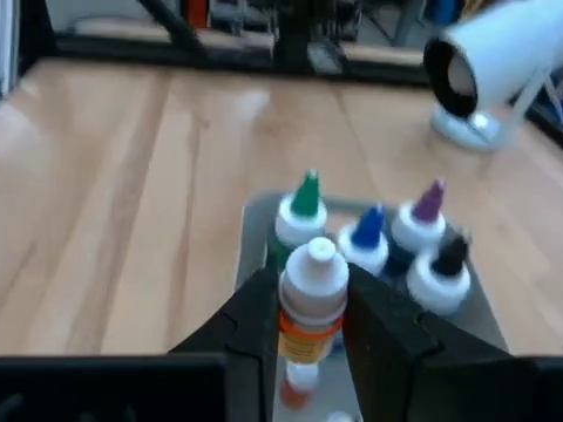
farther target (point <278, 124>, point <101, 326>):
point <278, 124>
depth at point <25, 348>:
23 centimeters
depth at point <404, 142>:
49 centimeters
